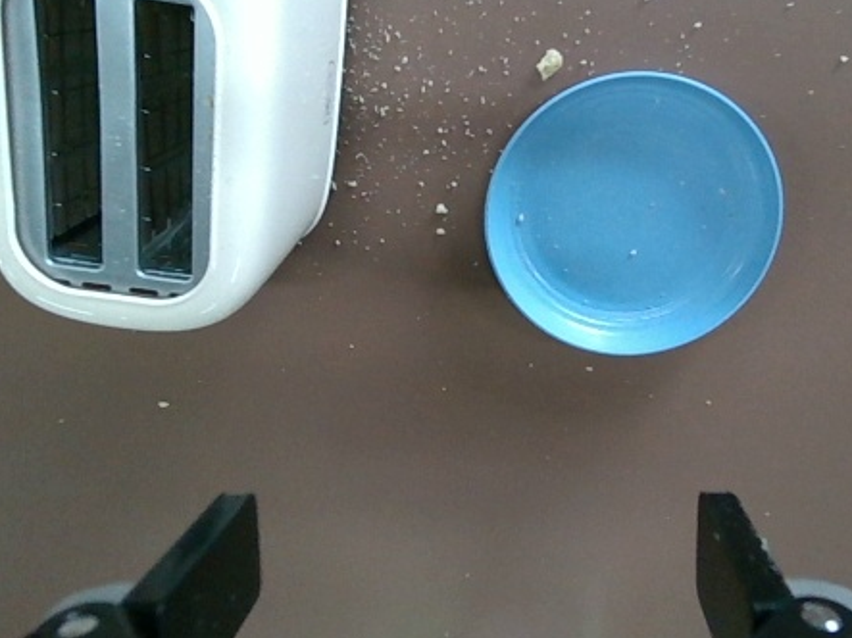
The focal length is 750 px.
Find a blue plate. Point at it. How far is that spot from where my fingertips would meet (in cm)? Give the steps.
Where the fingertips would meet: at (480, 508), depth ≈ 16.4 cm
Blue plate: at (633, 195), depth ≈ 50.4 cm
Ahead = object depth - fingertip depth = 50.4 - 16.4 = 34.0 cm
Right of the fingertips ≈ 8.2 cm
Down from the fingertips ≈ -8.4 cm
Total distance = sqrt(ahead^2 + right^2 + down^2) = sqrt(34.0^2 + 8.2^2 + (-8.4)^2) = 36.0 cm
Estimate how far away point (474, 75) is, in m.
0.480
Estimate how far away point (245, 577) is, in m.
0.145
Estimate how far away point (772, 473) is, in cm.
59.1
